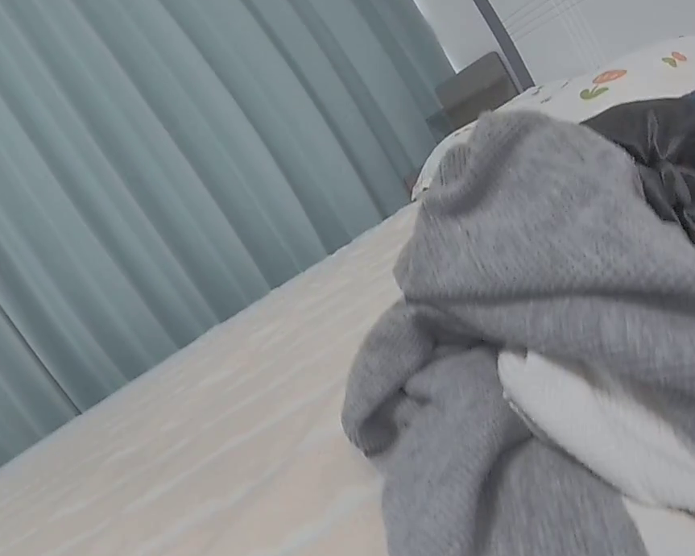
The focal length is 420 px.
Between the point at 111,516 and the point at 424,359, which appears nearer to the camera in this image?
the point at 424,359

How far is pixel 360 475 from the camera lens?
207 millimetres

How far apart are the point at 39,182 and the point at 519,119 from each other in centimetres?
143.8

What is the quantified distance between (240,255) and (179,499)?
3.555 feet

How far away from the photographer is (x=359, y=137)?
1410 mm

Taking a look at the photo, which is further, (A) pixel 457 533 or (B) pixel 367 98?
(B) pixel 367 98

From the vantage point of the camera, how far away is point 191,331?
1.269 metres

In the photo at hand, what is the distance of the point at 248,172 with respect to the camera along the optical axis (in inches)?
51.26

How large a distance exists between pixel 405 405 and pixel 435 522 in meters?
0.084

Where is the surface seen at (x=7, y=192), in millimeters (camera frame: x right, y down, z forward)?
(-1092, -338, 1104)

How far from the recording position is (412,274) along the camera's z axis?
0.693 ft

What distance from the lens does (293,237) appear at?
4.412ft

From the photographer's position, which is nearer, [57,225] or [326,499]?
[326,499]

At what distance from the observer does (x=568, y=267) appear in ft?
0.456

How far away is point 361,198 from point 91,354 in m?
1.039

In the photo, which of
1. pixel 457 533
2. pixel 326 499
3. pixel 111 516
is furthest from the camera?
pixel 111 516

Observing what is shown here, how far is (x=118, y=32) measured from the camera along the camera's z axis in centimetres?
116.2

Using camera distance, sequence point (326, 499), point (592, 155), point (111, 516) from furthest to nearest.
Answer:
point (111, 516) > point (326, 499) > point (592, 155)

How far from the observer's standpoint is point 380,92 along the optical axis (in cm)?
143.2

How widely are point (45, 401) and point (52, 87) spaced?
1079 mm

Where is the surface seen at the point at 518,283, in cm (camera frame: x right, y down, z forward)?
(6.4, 0.1, 15.6)

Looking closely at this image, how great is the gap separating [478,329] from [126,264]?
50.39 inches

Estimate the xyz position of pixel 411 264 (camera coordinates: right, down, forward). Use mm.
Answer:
(32, -7, 216)
